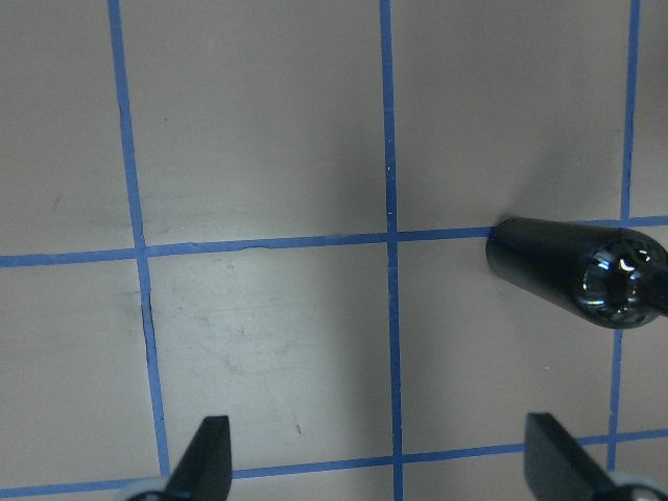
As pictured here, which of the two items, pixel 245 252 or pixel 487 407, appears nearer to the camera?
pixel 245 252

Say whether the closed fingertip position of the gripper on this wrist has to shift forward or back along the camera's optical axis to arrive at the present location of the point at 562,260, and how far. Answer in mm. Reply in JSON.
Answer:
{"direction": "forward", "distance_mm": 191}

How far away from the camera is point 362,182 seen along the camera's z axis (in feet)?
1.530

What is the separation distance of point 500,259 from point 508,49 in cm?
20.0

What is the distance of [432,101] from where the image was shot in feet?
1.510

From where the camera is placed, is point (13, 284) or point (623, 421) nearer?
point (13, 284)

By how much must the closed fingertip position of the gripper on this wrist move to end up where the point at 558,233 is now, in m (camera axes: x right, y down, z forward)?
(0.163, -0.071, 0.221)

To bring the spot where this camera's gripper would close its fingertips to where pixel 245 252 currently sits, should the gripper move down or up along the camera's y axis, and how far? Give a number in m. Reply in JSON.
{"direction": "up", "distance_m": 0.056}

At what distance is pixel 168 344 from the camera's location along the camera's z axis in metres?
0.475

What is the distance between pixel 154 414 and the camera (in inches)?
19.09

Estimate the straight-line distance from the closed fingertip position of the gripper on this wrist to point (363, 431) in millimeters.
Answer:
371

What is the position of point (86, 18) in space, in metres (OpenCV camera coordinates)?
(-0.222, -0.204, 0.423)

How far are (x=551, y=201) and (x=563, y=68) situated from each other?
129mm

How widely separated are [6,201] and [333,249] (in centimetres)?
30.4

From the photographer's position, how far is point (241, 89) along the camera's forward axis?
0.444 metres

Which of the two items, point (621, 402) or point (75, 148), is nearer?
point (75, 148)

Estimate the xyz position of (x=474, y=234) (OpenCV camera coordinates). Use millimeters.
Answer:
(136, -15, 484)

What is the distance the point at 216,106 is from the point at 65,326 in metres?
0.255

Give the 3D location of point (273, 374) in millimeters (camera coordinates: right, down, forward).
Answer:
(-65, 126, 489)

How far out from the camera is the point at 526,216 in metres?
0.486

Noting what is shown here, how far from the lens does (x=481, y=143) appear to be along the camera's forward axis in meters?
0.470

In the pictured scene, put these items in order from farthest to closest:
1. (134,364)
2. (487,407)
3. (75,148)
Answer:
1. (487,407)
2. (134,364)
3. (75,148)

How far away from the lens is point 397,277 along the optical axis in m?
0.484

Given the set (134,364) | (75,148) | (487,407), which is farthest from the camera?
(487,407)

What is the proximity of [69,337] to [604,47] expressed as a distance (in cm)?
58.9

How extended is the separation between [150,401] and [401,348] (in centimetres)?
25.8

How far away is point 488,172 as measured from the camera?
476 millimetres
